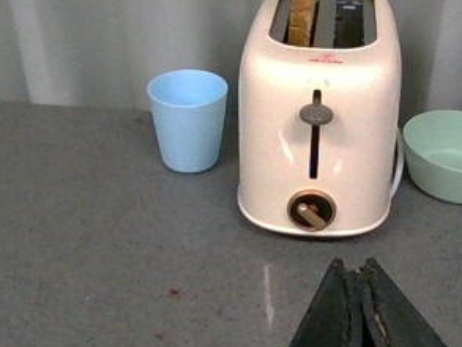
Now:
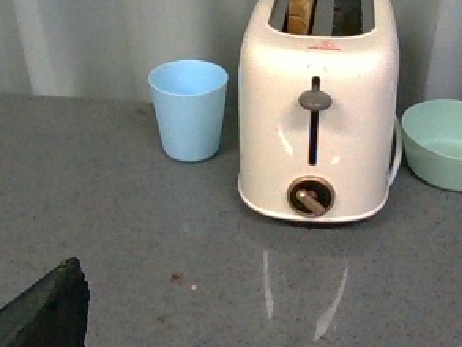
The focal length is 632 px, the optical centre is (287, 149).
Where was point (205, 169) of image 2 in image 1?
[205, 181]
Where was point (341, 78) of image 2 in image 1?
[342, 91]
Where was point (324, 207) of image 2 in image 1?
[324, 221]
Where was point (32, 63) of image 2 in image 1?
[30, 72]
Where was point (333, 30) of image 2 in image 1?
[334, 41]
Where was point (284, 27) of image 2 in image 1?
[285, 38]
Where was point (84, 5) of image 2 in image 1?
[83, 14]
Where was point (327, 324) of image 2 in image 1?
hidden
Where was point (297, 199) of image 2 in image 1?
[297, 213]
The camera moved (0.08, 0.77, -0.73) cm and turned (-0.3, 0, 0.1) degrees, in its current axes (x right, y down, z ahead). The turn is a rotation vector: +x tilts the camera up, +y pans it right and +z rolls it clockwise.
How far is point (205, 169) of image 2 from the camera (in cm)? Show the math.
In image 1: (205, 181)
Lens distortion: small
Without the rotation = (205, 181) rotated by (0.3, 0, -0.1) degrees = (205, 178)
Shift in y = 178 - 169 = 9 px, too small to triangulate
Depth by eye ≈ 63.5 cm
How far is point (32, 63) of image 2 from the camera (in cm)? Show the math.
In image 1: (30, 72)
Lens distortion: small
Without the rotation = (30, 72) rotated by (0.3, 0, -0.1) degrees = (30, 69)
Shift in y = 69 - 63 = 6 px, too small to triangulate
Depth by eye ≈ 73.3 cm
